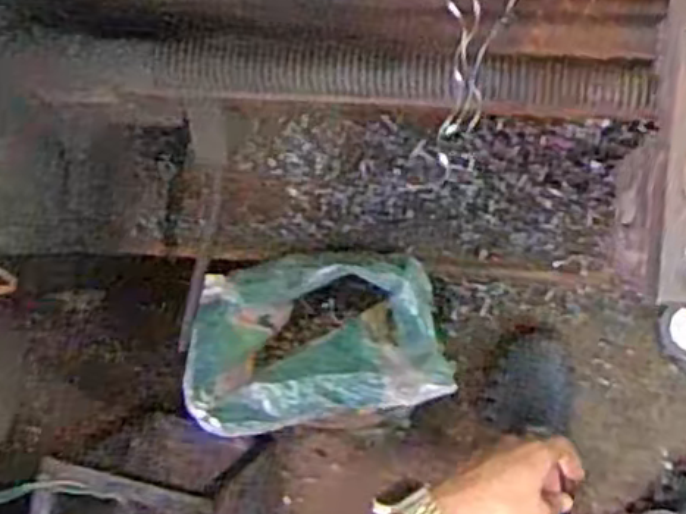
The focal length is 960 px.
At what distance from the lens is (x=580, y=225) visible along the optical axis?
3.349 ft

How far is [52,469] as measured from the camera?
46.39 inches

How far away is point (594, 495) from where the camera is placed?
4.620ft

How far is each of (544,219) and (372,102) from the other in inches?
8.88

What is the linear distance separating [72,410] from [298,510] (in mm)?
367

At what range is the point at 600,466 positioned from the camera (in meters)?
1.395

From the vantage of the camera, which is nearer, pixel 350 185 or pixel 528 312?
pixel 350 185

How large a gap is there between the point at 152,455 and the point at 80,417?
0.468ft

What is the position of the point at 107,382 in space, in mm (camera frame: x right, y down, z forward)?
(-349, 187, 1444)

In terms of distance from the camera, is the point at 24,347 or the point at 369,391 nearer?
the point at 369,391

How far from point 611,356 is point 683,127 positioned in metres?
0.891

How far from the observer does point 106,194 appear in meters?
1.006

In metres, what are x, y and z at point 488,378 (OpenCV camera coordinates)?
(0.218, 0.181, 1.429)

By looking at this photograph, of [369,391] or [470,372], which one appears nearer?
[369,391]

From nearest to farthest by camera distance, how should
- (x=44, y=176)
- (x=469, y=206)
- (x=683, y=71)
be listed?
(x=683, y=71)
(x=44, y=176)
(x=469, y=206)

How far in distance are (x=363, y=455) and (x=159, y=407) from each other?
0.326m

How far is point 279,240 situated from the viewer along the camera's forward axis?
3.595ft

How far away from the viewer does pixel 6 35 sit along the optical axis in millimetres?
793

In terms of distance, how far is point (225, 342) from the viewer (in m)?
1.044

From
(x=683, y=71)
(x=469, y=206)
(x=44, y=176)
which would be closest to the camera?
(x=683, y=71)

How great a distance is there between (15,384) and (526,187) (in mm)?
764

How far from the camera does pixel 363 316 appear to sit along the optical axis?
1105 mm

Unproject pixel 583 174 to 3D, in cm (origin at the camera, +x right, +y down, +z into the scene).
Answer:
(25.6, -8.8, 101.1)
